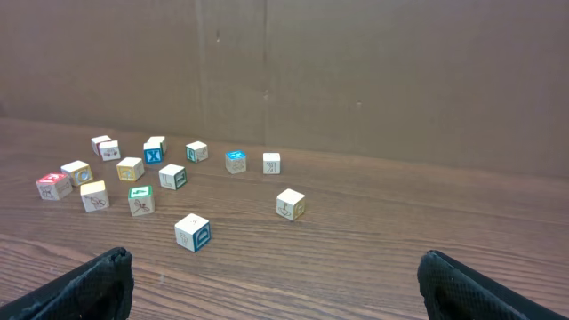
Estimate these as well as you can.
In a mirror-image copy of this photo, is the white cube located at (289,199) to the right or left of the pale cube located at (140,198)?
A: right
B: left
B

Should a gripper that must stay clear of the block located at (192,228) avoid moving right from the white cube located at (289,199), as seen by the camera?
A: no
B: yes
A

